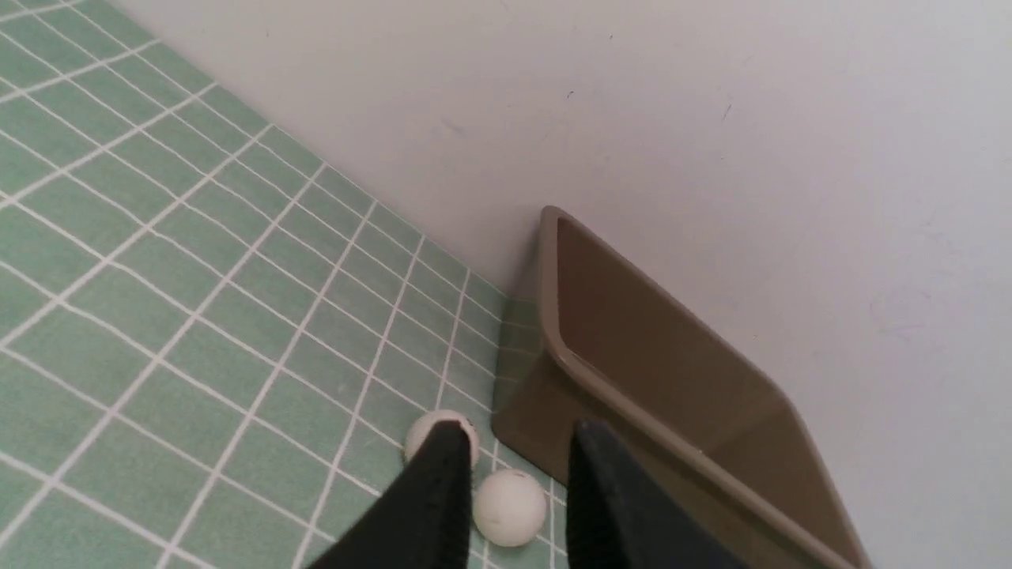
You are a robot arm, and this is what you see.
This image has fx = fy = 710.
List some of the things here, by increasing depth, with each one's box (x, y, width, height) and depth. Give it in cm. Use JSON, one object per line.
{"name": "white ball", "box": [474, 469, 73, 78], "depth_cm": 37.1}
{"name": "white ball", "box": [404, 410, 74, 59], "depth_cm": 37.8}
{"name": "brown box", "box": [492, 207, 378, 362], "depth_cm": 61.1}

